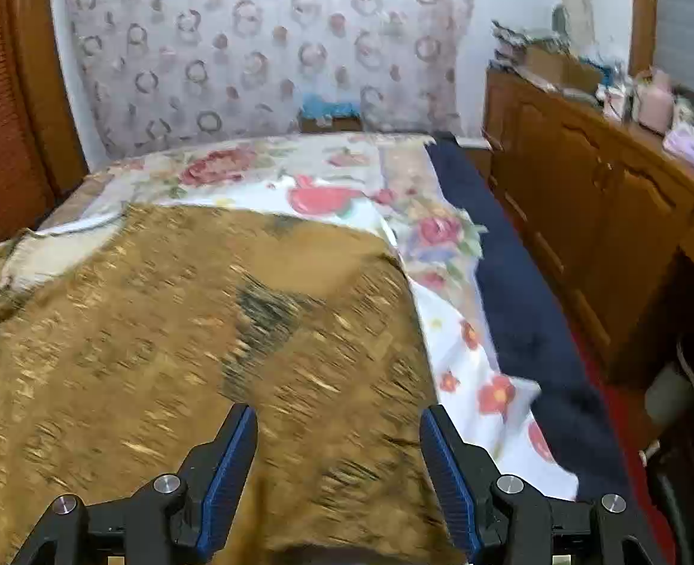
the spot at pixel (590,162) range from camera: 1.0 metres
the spot at pixel (590,162) ↔ the spot at pixel (633,262) distance: 0.4 metres
z offset the spot at pixel (362,113) from the spot at pixel (524,178): 0.3 metres
the spot at pixel (633,262) camera depth: 0.8 metres
direct distance the spot at pixel (276,159)–the spot at pixel (73,105): 1.6 metres
the spot at pixel (73,105) depth from viewpoint: 1.6 metres
less depth (the spot at pixel (328,114) vs the spot at pixel (276,159)): The spot at pixel (276,159)
